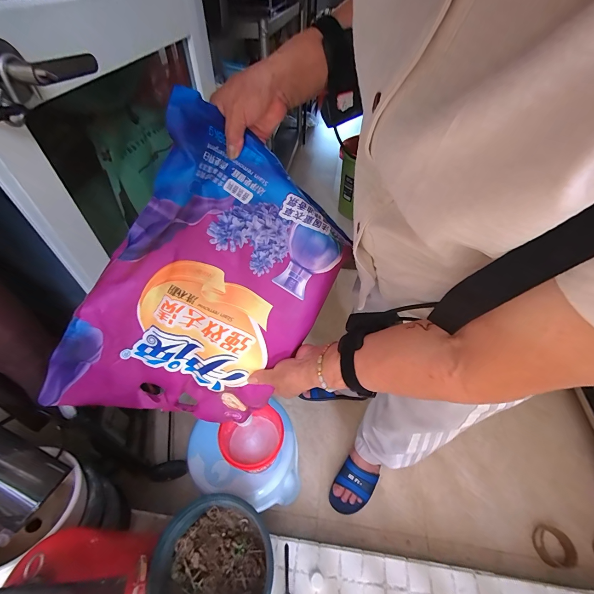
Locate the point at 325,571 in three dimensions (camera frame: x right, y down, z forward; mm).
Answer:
(67, 640, 680)

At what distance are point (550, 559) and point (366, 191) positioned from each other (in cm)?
114.4

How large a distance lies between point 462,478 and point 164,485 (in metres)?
0.95

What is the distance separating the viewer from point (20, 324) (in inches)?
17.78

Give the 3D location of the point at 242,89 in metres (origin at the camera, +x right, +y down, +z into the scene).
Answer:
(-0.064, -0.242, 0.341)

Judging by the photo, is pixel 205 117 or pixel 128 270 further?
pixel 128 270

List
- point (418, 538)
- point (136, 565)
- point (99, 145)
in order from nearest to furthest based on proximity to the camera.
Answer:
point (136, 565) → point (99, 145) → point (418, 538)

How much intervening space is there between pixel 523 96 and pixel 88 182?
0.88 metres

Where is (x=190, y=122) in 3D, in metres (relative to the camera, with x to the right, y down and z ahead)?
(-0.126, -0.207, 0.344)

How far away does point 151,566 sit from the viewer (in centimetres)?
52.9

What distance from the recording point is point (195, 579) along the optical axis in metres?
0.57

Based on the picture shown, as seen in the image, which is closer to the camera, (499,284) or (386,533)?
(499,284)

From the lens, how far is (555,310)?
154mm

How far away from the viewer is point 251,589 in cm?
56.7

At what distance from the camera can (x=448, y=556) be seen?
0.79 m

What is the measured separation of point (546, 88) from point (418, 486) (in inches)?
42.60

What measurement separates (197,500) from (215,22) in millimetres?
1500

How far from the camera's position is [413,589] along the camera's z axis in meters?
0.66

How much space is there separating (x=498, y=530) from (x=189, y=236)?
112.8cm

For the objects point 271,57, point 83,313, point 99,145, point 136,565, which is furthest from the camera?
point 99,145

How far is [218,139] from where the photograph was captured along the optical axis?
381 mm

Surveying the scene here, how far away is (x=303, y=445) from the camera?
0.97m

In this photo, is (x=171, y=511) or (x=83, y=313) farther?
(x=171, y=511)
